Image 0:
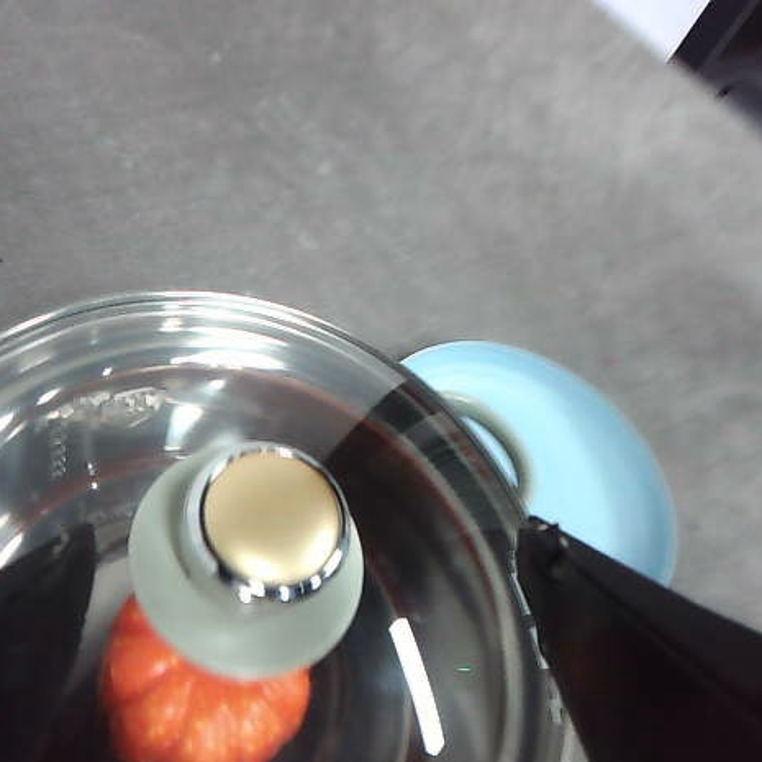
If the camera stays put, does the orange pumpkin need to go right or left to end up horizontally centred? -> right
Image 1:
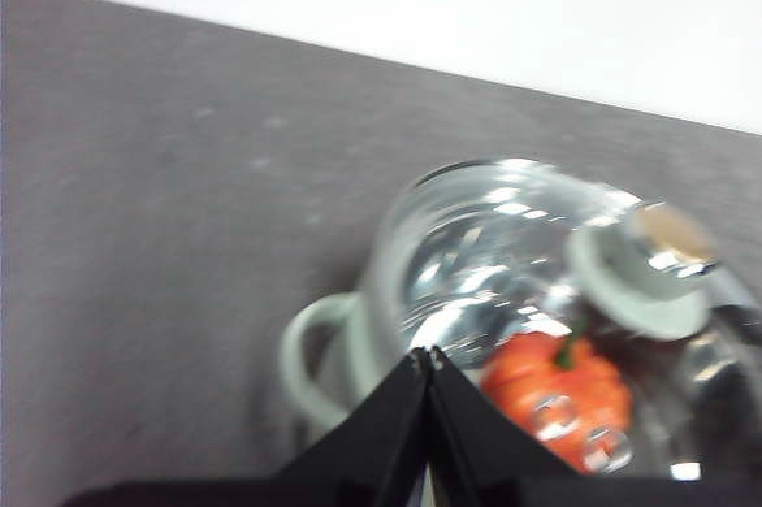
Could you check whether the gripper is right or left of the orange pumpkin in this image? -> left
